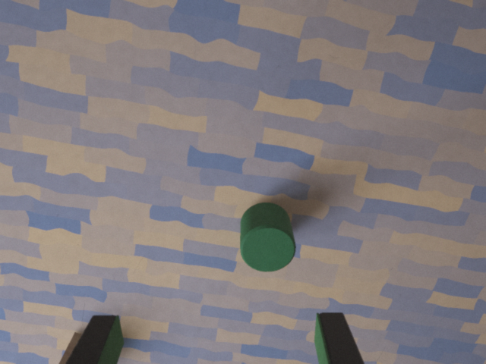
<question>Does the TCP fall short of the cylinder after 5 inches along its heading? True or false?</question>
<answer>False.</answer>
<question>Is the tool tip left of the cylinder? True or false?</question>
<answer>True.</answer>
